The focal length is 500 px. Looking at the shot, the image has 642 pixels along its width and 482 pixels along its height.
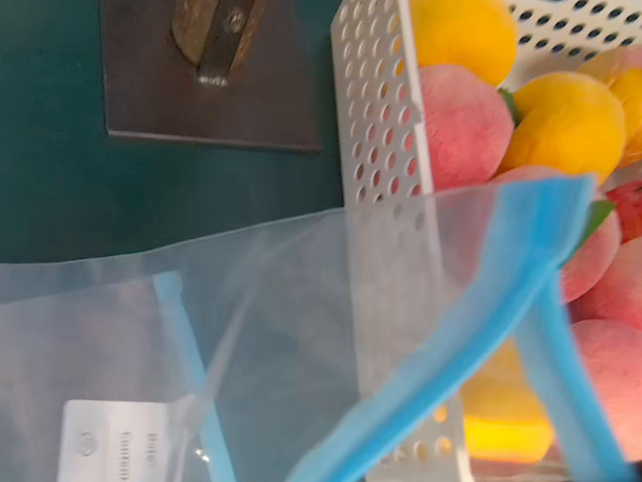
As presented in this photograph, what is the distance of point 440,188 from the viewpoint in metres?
0.312

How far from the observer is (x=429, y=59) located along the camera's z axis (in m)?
0.356

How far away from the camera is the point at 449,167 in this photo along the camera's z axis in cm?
31.2

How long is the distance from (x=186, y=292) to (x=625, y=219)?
27.8 cm

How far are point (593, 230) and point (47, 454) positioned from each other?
0.295 metres

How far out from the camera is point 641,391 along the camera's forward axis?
0.293m

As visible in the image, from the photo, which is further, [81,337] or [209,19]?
[209,19]

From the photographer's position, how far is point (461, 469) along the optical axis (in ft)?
0.692

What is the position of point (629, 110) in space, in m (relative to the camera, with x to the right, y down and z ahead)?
(0.180, -0.070, 0.407)

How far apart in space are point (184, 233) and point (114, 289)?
5.2 centimetres

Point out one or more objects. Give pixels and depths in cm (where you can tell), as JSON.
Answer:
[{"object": "clear zip-top bag", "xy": [391, 409]}, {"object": "white perforated basket", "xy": [375, 85], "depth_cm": 32.4}]

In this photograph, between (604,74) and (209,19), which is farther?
(604,74)

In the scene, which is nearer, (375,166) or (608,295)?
(375,166)

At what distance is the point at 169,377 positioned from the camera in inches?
9.50

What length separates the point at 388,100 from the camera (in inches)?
12.10

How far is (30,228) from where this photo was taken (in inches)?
9.37

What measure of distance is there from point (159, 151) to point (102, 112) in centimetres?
4.0

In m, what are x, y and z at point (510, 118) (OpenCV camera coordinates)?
(0.096, -0.059, 0.340)
